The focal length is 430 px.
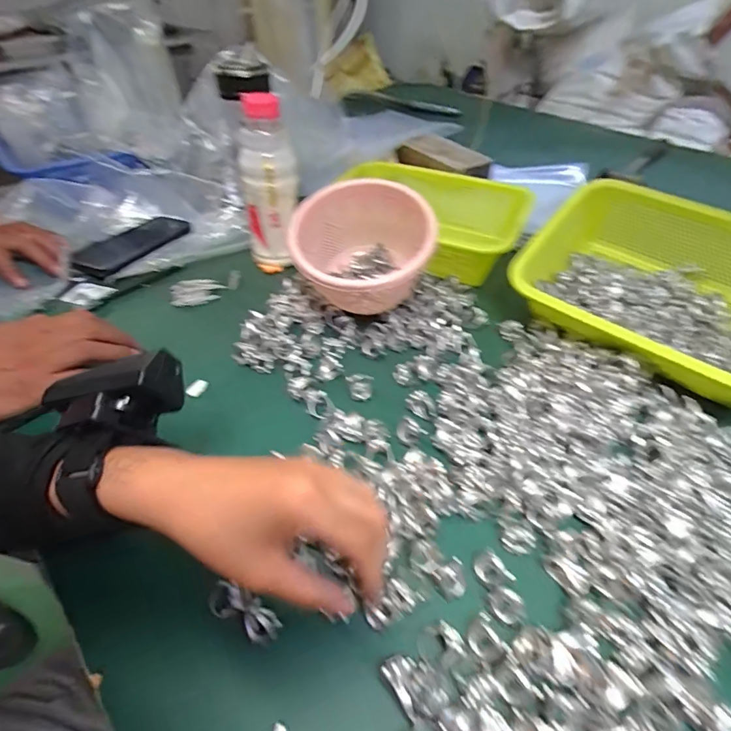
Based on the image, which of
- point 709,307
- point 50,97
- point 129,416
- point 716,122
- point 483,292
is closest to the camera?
point 129,416

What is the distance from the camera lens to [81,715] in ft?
1.076

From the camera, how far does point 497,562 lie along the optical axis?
0.290m

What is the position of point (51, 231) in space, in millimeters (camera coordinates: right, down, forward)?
(-439, -188, 604)

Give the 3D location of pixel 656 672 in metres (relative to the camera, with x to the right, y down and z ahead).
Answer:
(0.167, 0.177, 0.248)

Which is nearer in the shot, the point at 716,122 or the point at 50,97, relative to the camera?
the point at 50,97

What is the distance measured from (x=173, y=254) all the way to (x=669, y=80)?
5.645ft

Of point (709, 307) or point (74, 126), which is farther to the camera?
point (74, 126)

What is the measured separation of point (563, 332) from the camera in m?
0.467

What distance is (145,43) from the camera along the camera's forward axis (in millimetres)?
718

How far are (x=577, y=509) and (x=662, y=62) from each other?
174.3 centimetres

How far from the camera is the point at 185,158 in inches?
25.40

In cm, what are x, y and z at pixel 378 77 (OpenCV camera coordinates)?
(5.7, -123.6, 185.3)

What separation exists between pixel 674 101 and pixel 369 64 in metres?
1.120

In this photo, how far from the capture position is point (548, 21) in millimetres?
1409

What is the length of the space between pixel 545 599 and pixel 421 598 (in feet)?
0.290

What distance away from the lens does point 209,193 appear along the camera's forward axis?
2.270 feet

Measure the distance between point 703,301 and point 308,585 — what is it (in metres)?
0.487

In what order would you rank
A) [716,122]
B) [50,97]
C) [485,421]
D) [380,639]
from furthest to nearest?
[716,122], [50,97], [485,421], [380,639]

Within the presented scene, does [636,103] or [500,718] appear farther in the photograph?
[636,103]

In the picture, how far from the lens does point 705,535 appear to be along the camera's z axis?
12.20 inches

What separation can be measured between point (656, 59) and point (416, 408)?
1713 mm

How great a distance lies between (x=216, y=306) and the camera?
54.5 centimetres
